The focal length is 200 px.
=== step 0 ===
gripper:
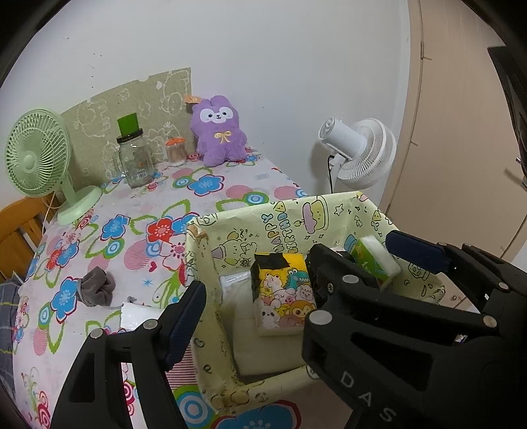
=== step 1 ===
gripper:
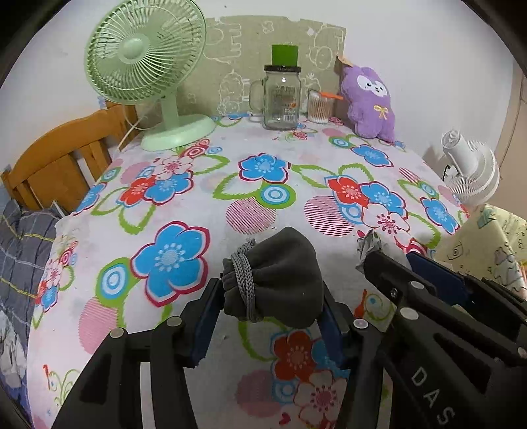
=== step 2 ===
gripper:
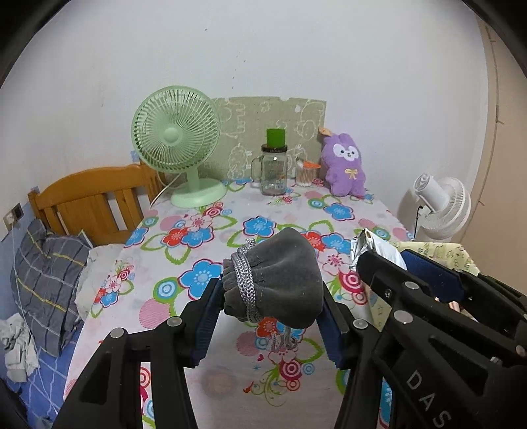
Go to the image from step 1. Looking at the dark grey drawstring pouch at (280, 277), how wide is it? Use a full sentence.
The dark grey drawstring pouch at (280, 277) measures 5.2 centimeters across.
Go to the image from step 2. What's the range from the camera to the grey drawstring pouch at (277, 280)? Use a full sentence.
As far as I can tell, the grey drawstring pouch at (277, 280) is 9.9 centimeters from the camera.
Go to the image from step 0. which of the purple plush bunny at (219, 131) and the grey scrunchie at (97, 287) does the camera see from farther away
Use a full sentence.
Comparing the purple plush bunny at (219, 131) with the grey scrunchie at (97, 287), the object at greater depth is the purple plush bunny.
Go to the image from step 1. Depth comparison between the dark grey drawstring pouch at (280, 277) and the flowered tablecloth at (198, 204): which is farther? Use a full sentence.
Of the pair the dark grey drawstring pouch at (280, 277) and the flowered tablecloth at (198, 204), the one farther out is the flowered tablecloth.
